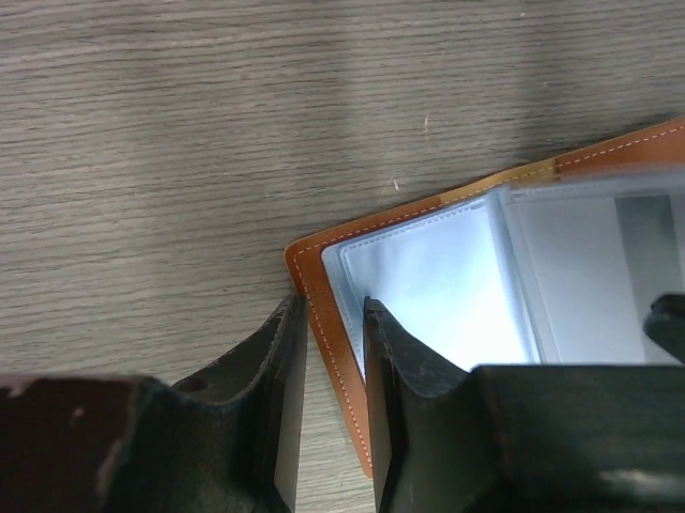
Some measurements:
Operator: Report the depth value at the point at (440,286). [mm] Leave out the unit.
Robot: 158
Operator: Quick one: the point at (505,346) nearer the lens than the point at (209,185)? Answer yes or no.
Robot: No.
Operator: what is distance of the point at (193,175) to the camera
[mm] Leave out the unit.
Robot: 135
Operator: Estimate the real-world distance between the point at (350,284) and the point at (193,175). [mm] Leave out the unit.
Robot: 65
